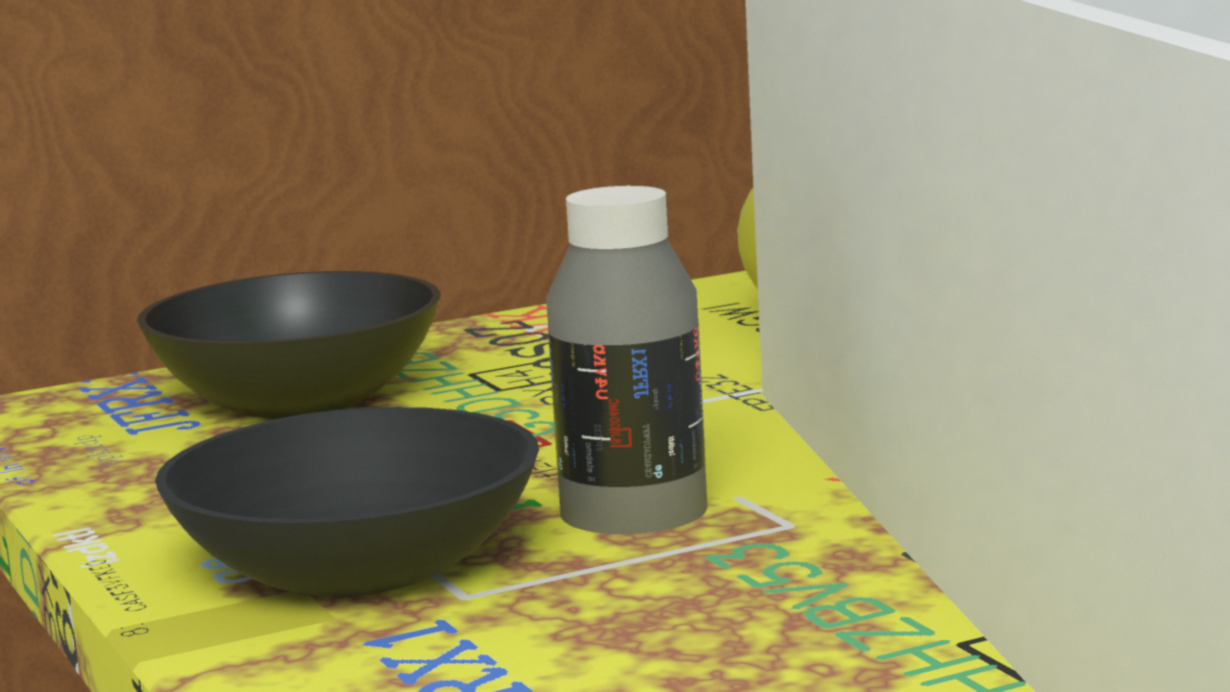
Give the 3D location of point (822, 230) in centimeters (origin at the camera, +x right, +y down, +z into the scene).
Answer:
(6.5, -3.7, 75.3)

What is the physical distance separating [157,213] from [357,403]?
1.076 feet

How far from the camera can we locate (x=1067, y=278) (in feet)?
1.765

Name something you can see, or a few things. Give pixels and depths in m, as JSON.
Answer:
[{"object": "bottle", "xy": [626, 369], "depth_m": 0.708}]

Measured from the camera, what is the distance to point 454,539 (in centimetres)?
66.6

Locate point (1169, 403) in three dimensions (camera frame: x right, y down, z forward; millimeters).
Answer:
(113, 12, 486)

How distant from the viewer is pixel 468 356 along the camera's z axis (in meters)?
0.941

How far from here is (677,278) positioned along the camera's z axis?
2.347 ft

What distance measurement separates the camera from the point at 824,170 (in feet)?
2.433

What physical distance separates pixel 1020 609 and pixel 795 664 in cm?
6.1

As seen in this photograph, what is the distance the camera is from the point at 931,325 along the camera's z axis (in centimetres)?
64.5

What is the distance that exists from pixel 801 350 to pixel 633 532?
0.354ft

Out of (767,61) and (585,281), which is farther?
(767,61)

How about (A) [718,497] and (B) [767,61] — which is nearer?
(A) [718,497]

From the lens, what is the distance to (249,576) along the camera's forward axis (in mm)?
678

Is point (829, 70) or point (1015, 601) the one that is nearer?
point (1015, 601)

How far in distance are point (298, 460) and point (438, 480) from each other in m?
0.045

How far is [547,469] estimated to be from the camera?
79.0 cm
